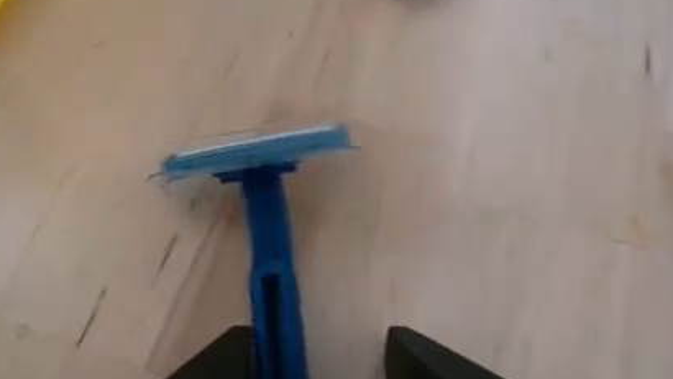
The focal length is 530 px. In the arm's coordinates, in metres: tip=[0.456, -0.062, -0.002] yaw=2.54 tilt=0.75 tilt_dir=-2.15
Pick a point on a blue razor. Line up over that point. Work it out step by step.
Blue razor: at (273, 274)
Spot straight below the gripper: (322, 355)
Error right in the image ≈ -0.009 m
Error up in the image ≈ 0.015 m
Image right, in the arm's axes = (cos(yaw), sin(yaw)) = (cos(2.54), sin(2.54)) = (-0.824, 0.566)
Image up, in the arm's axes = (-sin(yaw), cos(yaw)) = (-0.566, -0.824)
Move = error right * image right + error up * image up = -0.009 * (-0.824, 0.566) + 0.015 * (-0.566, -0.824) = (-0.001, -0.017) m
Target = tip + move = (0.456, -0.062) + (-0.001, -0.017) = (0.455, -0.079) m
Length of the move = sqrt((-0.001)^2 + (-0.017)^2) = 0.017 m
Lined up before the move (within 0.02 m)? 0.017 < 0.02, so yes
